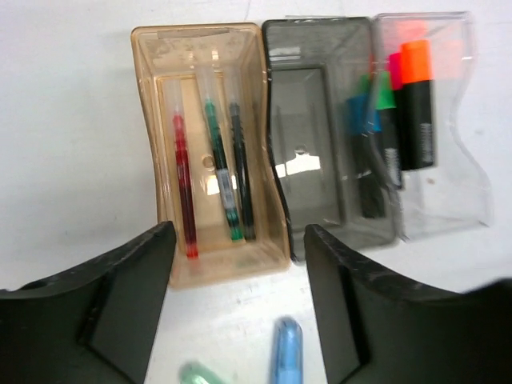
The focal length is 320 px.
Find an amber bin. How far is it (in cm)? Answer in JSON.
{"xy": [168, 52], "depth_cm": 21.7}
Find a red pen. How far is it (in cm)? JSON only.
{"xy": [174, 87], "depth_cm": 24.9}
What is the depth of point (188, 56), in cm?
22.6
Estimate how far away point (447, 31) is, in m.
0.301
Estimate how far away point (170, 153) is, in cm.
25.1
